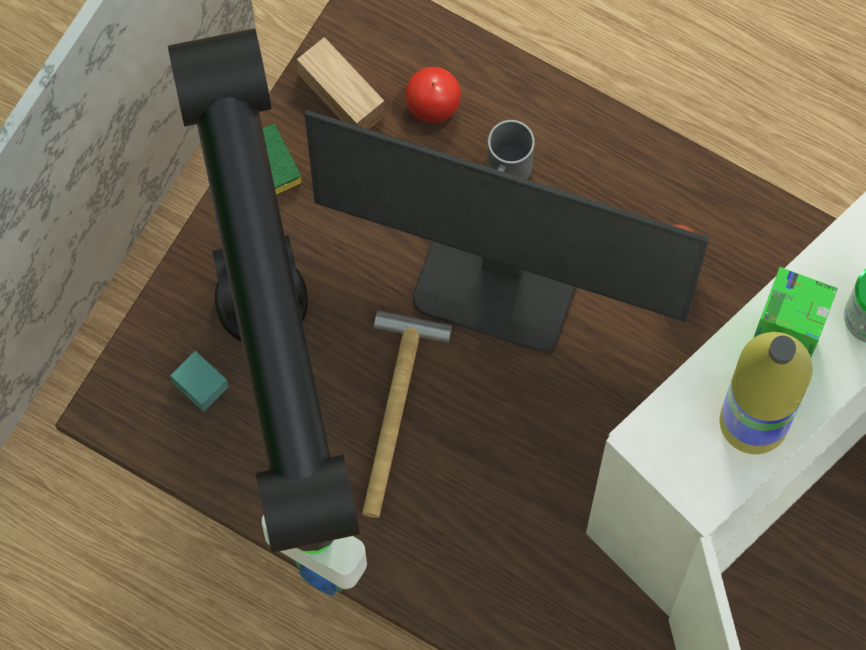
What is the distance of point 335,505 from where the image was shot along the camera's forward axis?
11.558 ft

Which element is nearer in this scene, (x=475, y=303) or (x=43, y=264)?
(x=475, y=303)

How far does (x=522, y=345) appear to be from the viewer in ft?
13.753

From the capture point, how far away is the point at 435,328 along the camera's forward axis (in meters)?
4.176

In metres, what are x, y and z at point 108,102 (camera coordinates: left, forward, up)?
(0.491, 4.379, 0.337)

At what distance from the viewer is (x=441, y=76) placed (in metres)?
4.244

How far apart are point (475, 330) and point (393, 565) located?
1.200ft

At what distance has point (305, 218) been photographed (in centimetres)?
425.4

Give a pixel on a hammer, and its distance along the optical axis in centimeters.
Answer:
(397, 396), 414.6 centimeters

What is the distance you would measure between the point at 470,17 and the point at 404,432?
1.127 metres

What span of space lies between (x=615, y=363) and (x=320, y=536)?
0.787 m

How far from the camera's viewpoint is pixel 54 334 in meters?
4.752

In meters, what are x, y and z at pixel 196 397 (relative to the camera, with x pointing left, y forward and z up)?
(0.337, 4.130, -0.103)

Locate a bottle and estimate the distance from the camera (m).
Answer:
[765,392], 3.395 m

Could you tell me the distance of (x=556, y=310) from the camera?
13.785ft

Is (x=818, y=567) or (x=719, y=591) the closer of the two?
(x=719, y=591)

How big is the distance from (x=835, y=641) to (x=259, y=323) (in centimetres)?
103.7

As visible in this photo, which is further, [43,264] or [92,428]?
[43,264]

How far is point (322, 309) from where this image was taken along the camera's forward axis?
421.2 centimetres
